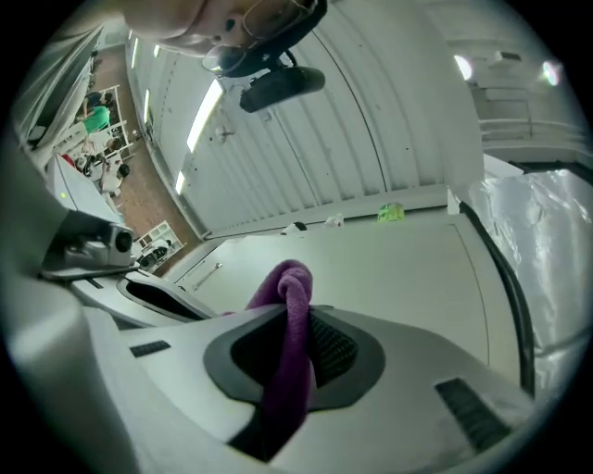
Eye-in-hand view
Query: Ranking the spot at (x=424, y=221) and the spot at (x=281, y=312) by distance from the camera, which comes out farther?
Result: the spot at (x=424, y=221)
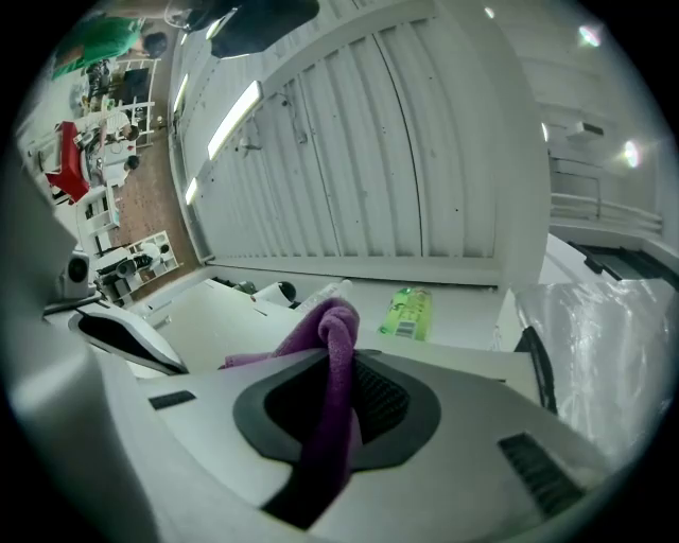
Query: Ranking the spot at (x=460, y=355) and the spot at (x=488, y=250) by distance from the camera, which comes out farther?
Result: the spot at (x=488, y=250)
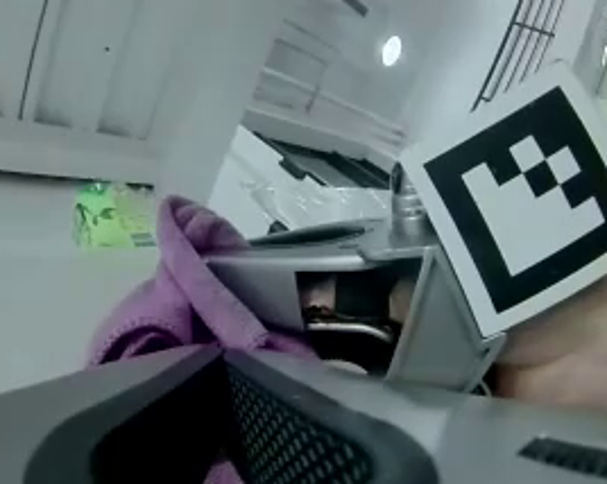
Query: Ranking the spot at (x=103, y=150) and the spot at (x=32, y=288) by distance from the camera, which comes out farther?
Result: the spot at (x=103, y=150)
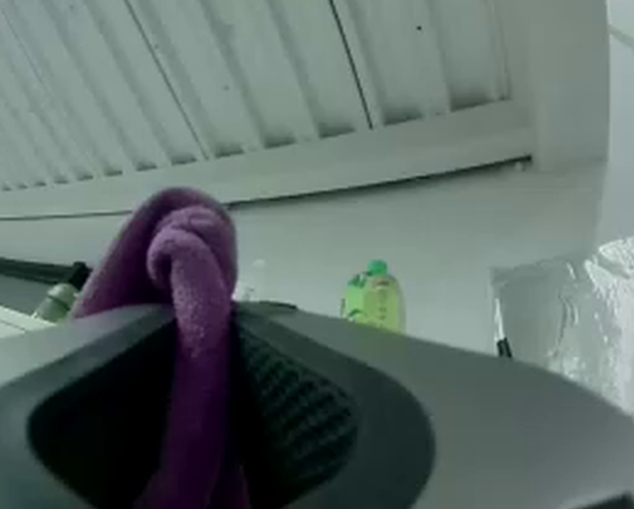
Query: Ranking the spot at (x=67, y=228) and the spot at (x=287, y=89) by distance from the camera, which comes out farther?
Result: the spot at (x=67, y=228)
